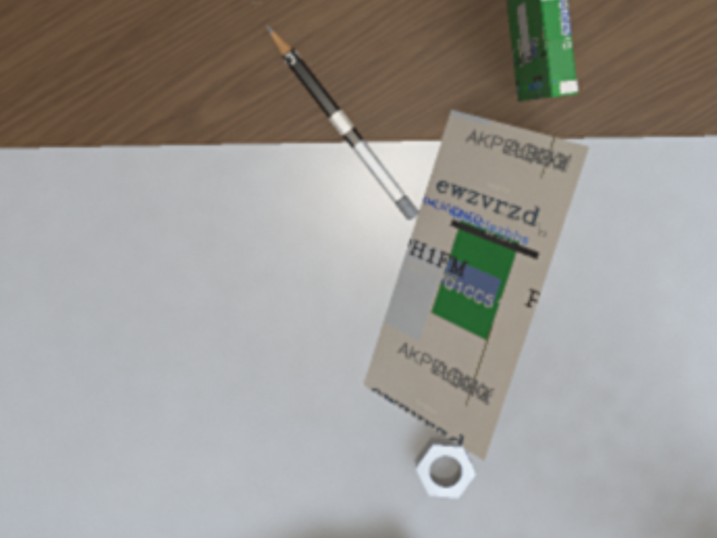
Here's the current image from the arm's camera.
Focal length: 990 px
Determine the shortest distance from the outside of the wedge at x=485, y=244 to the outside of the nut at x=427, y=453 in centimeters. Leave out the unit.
1.2

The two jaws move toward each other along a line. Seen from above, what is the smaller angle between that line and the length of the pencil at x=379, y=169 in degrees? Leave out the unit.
53

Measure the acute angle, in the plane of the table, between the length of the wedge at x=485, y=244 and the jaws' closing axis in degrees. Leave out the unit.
72

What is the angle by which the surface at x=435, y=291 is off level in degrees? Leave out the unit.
48

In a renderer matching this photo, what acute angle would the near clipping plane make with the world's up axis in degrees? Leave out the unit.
82

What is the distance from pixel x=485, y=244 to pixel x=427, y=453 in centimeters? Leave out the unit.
11.3

